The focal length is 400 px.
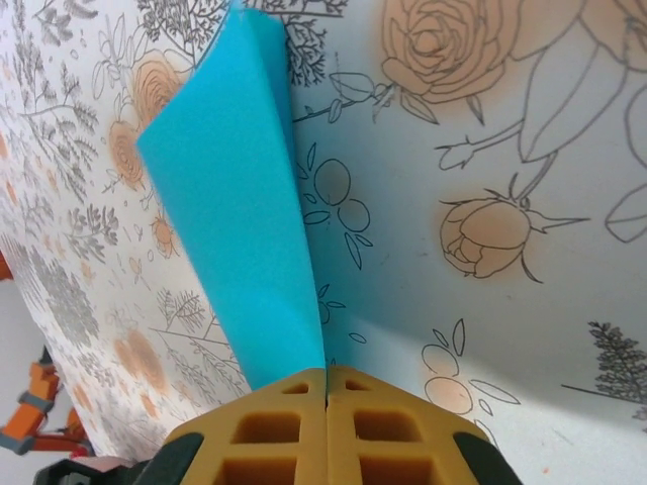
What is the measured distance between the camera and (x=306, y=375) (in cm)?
8.5

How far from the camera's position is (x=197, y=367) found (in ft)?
0.658

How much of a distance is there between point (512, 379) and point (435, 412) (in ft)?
0.091

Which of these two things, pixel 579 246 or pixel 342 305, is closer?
pixel 579 246

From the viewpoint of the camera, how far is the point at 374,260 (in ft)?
0.331

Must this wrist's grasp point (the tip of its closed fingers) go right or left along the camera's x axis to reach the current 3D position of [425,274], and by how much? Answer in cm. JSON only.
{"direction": "right", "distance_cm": 2.3}

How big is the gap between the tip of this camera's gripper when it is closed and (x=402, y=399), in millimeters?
24

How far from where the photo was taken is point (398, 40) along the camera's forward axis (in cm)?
7.8

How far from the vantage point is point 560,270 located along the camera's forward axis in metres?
0.073

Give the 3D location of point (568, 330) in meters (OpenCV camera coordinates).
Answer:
(0.047, 0.017, 0.075)

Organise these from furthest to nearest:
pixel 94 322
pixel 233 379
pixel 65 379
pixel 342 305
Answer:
pixel 65 379, pixel 94 322, pixel 233 379, pixel 342 305

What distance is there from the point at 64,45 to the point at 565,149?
0.666 feet

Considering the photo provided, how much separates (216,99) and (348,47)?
0.042 m

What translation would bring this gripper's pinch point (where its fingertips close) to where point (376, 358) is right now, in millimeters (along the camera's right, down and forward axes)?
(14, -1, 19)

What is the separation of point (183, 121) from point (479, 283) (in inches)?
3.86

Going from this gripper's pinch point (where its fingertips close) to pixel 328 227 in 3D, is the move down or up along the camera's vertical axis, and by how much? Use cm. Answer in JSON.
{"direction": "up", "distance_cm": 3.8}

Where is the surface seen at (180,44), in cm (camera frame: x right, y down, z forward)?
(-4.4, -6.1, 12.2)

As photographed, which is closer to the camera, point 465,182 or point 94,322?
point 465,182

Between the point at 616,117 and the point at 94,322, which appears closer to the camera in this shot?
the point at 616,117

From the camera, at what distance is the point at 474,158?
76 mm

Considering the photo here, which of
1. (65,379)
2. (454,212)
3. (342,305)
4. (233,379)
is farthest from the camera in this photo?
(65,379)

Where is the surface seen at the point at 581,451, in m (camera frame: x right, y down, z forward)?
(0.053, 0.043, 0.082)

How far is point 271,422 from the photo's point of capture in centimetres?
7.3

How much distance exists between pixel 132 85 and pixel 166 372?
0.163m

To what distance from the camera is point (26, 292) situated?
0.466 meters

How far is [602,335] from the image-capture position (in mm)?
72

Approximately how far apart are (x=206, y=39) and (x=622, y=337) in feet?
0.401
